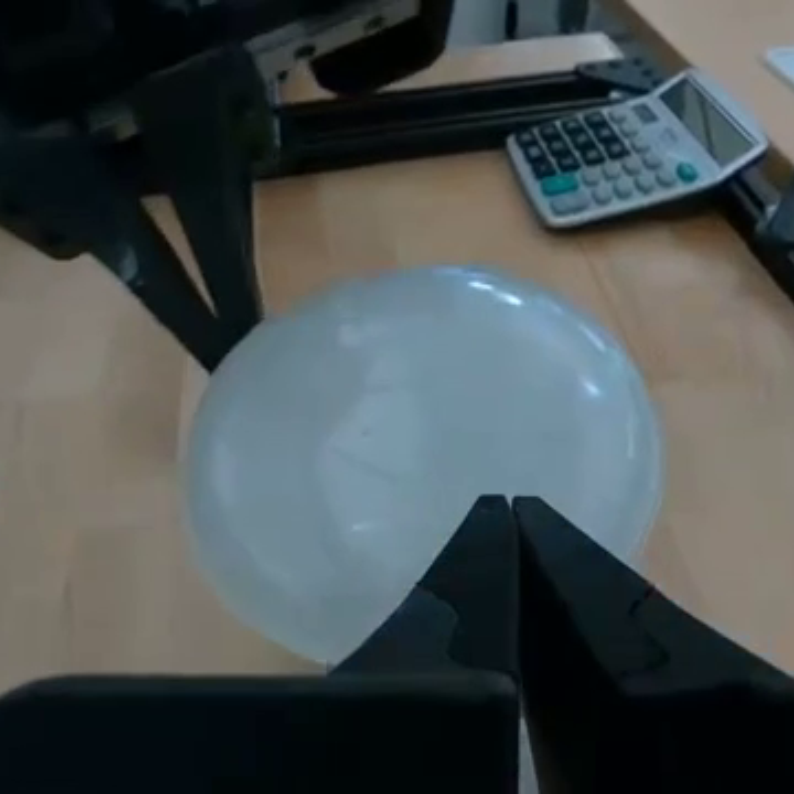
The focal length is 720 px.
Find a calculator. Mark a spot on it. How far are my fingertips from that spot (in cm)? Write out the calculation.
Where the fingertips would meet: pixel (509, 522), depth ≈ 10.9 cm
Calculator: pixel (631, 155), depth ≈ 46.7 cm
Forward = object depth - fingertip depth = 46.7 - 10.9 = 35.8 cm
Right of the fingertips ≈ 11.5 cm
Down from the fingertips ≈ -17.7 cm
Distance = √(forward² + right² + down²) = √(35.8² + 11.5² + (-17.7)²) = 41.6 cm
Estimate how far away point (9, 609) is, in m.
0.295
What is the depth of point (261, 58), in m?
0.192
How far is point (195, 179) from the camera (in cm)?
18.4
